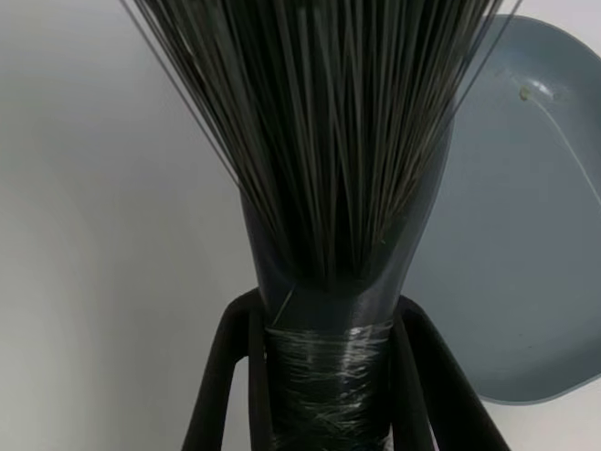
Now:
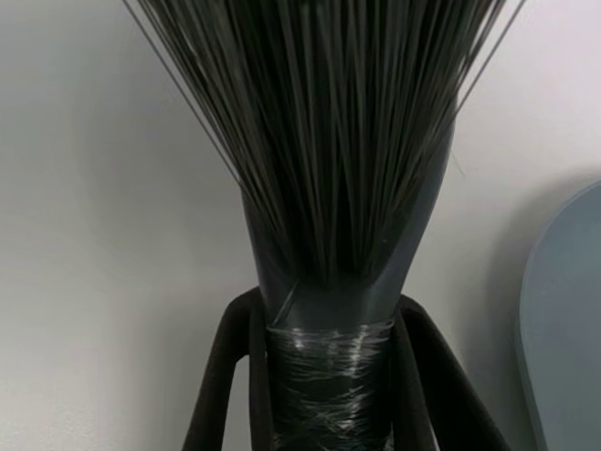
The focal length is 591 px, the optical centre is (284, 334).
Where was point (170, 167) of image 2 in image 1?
[13, 102]
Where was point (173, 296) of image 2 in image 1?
[40, 203]
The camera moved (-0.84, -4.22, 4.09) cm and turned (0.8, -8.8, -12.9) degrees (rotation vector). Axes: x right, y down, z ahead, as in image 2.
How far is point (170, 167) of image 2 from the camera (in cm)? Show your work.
Same point in image 1: (13, 102)
Lens distortion: small
Without the rotation = (13, 102) rotated by (-0.8, 8.8, 12.9) degrees = (170, 81)
Disparity in y = 81 - 167 = -86 px
Pixels from centre = 81 - 334 = -253 px
Depth = (focal length * move down - pixels from centre * move ahead) / disparity = (591 * (-4.22) - (-253) * 4.09) / (-86) = (-2494.02 - (-1034.77)) / (-86) = -1459.25 / (-86) = 17.0 cm
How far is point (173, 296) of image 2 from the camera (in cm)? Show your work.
Same point in image 1: (40, 203)
Lens distortion: small
Without the rotation = (40, 203) rotated by (-0.8, 8.8, 12.9) degrees = (173, 179)
Disparity in y = 179 - 296 = -117 px
Pixels from centre = 179 - 334 = -155 px
Depth = (focal length * move down - pixels from centre * move ahead) / disparity = (591 * (-4.22) - (-155) * 4.09) / (-117) = (-2494.02 - (-633.95)) / (-117) = -1860.07 / (-117) = 15.9 cm
